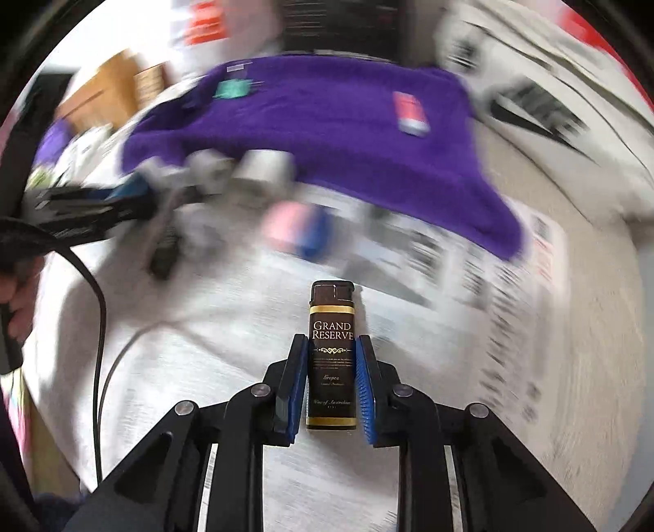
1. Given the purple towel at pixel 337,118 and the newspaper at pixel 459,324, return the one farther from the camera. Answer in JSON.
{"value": "purple towel"}
